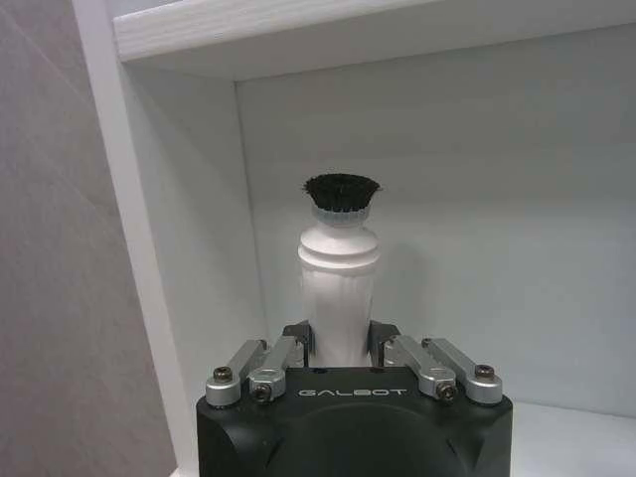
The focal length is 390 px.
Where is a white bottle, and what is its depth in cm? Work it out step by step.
Position in the image: (339, 252)
Edge pixels: (302, 286), (372, 286)
Size in the image = 372 − 302 = 70 px
Physical size ≈ 3.2 cm
Distance = focal length × physical size ÷ size in the image = 390 × 3.2 ÷ 70 = 17.8 cm
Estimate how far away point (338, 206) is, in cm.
16.2
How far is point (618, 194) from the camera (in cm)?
19.6
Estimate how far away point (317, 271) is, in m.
0.171
